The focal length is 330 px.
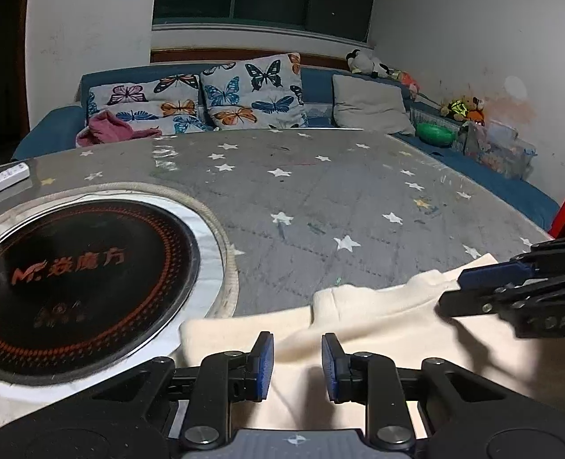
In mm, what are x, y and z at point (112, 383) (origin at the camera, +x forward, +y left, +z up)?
(73, 47, -40)

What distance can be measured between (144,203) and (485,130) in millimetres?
2092

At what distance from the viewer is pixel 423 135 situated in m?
2.022

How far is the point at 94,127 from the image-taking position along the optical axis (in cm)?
126.6

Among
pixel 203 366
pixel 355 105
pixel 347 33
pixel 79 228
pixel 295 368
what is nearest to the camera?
pixel 203 366

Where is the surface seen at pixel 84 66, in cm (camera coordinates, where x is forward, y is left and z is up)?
(148.4, 115.8, 97.3)

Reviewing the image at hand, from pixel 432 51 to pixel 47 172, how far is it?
9.209 ft

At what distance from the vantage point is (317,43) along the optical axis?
2553 millimetres

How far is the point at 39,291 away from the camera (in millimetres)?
206

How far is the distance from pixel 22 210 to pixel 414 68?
2952mm

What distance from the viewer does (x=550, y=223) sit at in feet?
4.337

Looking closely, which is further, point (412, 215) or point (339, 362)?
point (412, 215)

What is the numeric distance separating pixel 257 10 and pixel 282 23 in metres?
0.262

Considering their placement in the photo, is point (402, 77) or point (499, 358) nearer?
point (499, 358)

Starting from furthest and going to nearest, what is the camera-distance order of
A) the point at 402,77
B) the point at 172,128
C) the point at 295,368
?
the point at 402,77, the point at 172,128, the point at 295,368

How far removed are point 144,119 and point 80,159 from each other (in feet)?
4.045

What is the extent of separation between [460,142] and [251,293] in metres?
2.224

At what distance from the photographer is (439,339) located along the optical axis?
0.182m

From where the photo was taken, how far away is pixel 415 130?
214.1 cm

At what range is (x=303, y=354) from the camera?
167 millimetres

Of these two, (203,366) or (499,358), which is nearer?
(203,366)

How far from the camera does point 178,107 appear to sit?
1.622 metres

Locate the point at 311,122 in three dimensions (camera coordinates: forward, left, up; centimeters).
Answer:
(205.3, -18.5, 69.7)
